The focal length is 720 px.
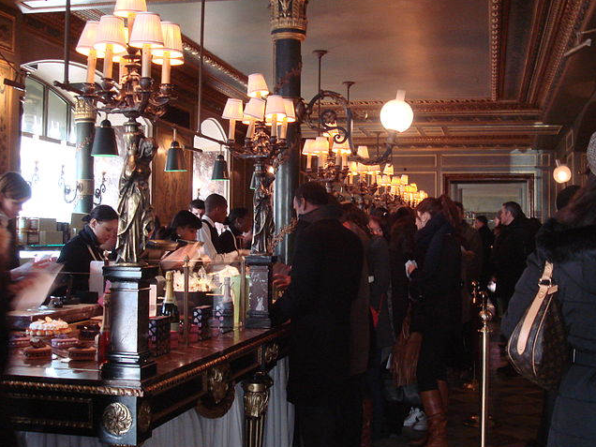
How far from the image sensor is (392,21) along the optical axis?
879 cm

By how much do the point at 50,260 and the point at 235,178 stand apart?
456 inches

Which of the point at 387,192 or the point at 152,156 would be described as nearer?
the point at 152,156

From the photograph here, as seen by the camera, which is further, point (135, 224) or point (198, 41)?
point (198, 41)

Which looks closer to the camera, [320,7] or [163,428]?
[163,428]

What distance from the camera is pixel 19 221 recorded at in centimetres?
888

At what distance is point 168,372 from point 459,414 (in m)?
4.14

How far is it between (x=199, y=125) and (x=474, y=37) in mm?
4330

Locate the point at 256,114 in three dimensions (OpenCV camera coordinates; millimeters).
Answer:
(-248, -649, 4352)

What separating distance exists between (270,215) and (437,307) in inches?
58.5

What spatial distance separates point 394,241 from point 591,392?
383 centimetres

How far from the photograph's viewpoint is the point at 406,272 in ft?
18.3

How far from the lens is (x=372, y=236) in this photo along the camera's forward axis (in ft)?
17.8

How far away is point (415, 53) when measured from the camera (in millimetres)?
10280

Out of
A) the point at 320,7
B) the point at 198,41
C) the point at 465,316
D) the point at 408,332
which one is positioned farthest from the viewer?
the point at 198,41

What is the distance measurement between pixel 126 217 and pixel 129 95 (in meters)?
0.49

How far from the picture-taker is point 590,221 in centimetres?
202

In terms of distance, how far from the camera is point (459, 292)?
203 inches

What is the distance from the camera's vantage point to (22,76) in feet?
24.5

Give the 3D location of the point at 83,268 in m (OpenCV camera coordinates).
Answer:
(-1.38, 0.29, 4.73)

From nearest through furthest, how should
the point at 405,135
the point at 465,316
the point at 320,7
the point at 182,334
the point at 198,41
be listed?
the point at 182,334
the point at 465,316
the point at 320,7
the point at 198,41
the point at 405,135

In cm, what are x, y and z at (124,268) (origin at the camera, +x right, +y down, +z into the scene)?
(-59, 15, 247)

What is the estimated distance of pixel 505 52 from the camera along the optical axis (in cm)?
1008
